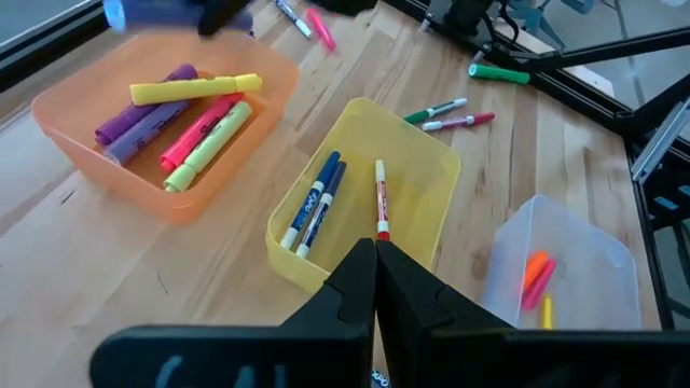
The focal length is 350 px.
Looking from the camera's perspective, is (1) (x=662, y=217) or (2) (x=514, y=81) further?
(1) (x=662, y=217)

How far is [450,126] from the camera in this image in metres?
0.481

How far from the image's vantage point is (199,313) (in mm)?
267

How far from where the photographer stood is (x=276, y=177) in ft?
1.147

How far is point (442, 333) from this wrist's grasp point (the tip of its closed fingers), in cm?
5.4

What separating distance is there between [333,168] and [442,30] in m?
0.382

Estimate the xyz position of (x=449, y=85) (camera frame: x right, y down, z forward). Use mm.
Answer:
(155, -172, 530)

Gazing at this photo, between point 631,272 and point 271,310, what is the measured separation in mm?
357

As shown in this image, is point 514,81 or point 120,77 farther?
point 514,81

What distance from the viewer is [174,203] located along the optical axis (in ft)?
0.814

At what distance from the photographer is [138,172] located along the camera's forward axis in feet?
0.989

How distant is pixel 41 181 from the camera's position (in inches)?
10.89

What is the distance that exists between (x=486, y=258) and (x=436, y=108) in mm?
212

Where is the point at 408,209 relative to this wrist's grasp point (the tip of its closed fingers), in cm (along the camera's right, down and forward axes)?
(5.6, -0.7, 27.1)

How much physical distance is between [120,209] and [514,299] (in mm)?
338

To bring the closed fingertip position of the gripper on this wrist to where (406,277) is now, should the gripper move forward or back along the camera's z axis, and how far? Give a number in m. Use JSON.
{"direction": "back", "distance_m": 0.031}

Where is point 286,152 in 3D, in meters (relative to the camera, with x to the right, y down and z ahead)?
(-0.064, -0.048, 0.369)

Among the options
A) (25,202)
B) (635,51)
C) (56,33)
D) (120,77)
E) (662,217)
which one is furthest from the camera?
(662,217)

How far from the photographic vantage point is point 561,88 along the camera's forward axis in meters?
0.608

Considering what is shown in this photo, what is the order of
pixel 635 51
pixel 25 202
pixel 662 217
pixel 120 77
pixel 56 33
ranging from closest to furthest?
pixel 25 202 → pixel 120 77 → pixel 56 33 → pixel 635 51 → pixel 662 217

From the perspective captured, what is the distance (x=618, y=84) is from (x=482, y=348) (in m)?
0.867

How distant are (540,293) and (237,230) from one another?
0.321 metres

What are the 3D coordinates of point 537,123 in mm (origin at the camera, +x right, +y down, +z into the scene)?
(306, -120, 557)

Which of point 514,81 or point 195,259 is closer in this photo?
point 195,259

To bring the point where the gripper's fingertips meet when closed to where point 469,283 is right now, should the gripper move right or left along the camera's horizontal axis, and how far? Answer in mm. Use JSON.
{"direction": "right", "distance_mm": 116}

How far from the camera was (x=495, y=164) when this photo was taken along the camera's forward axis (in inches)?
18.56

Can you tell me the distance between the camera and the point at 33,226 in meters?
0.259
